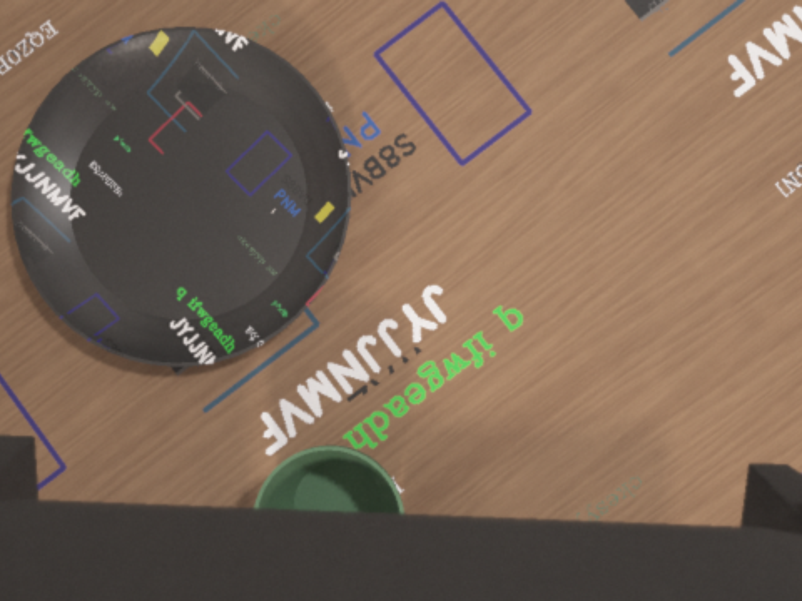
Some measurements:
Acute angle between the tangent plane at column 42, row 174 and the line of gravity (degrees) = 56
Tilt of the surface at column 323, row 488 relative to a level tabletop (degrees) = 0
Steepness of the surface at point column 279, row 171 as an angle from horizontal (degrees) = 0
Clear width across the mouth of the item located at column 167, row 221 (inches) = 6
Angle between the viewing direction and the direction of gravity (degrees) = 4
